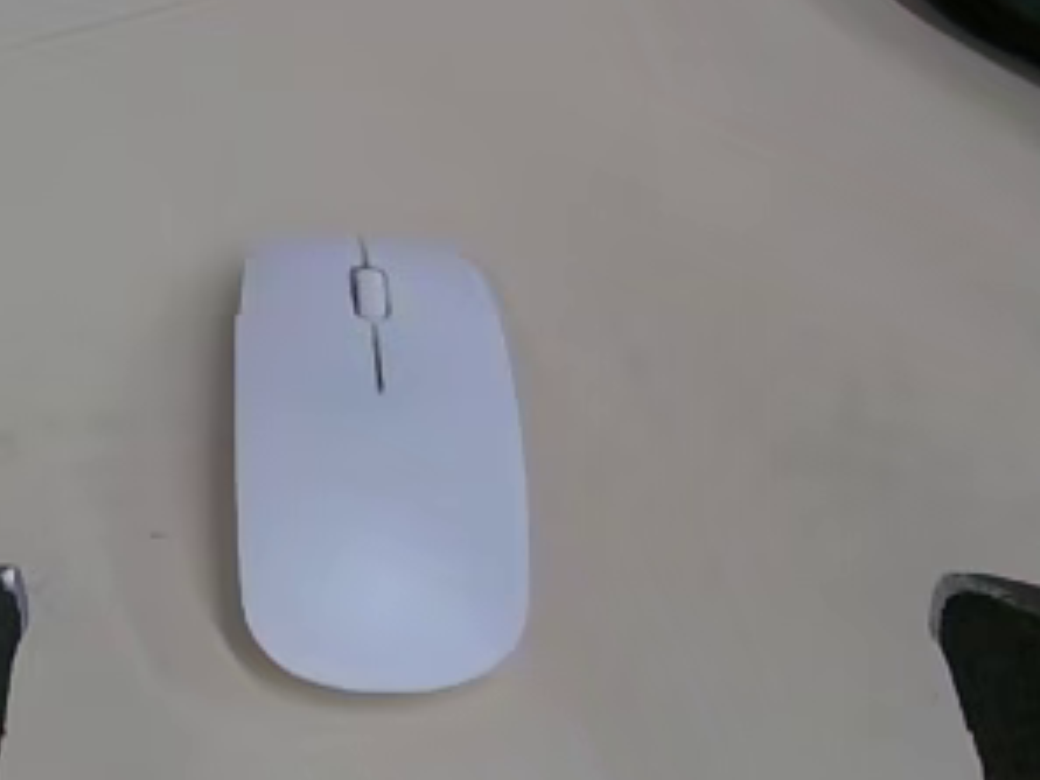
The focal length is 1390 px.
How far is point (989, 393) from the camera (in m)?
0.312
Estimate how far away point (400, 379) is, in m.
0.283
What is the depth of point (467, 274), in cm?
30.0
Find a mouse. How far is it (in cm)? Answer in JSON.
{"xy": [379, 421], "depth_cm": 27.6}
